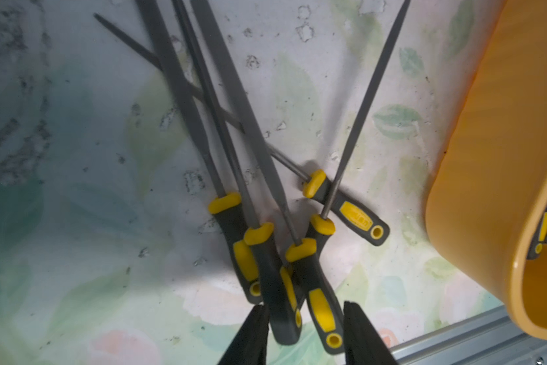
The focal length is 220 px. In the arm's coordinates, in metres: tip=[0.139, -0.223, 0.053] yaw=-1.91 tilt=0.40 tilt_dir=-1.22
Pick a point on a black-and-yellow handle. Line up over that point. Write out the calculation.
Black-and-yellow handle: at (225, 207)
Spot straight below the gripper: (295, 275)
Gap right in the picture ≈ -0.031 m
Gap up in the picture ≈ 0.033 m
Picture right, in the arm's axes = (cos(yaw), sin(yaw)) = (cos(-1.91), sin(-1.91)) = (-0.333, -0.943)
Picture up, in the arm's axes = (-sin(yaw), cos(yaw)) = (0.943, -0.333)
Move = gap right × picture right + gap up × picture up = -0.031 × (-0.333, -0.943) + 0.033 × (0.943, -0.333) = (0.041, 0.018) m
New position = tip + move = (0.139, -0.223) + (0.041, 0.018) = (0.180, -0.205) m
Distance to move = √(0.041² + 0.018²) = 0.045 m
Already lined up (within 0.02 m)? 0.045 ≥ 0.02, so no
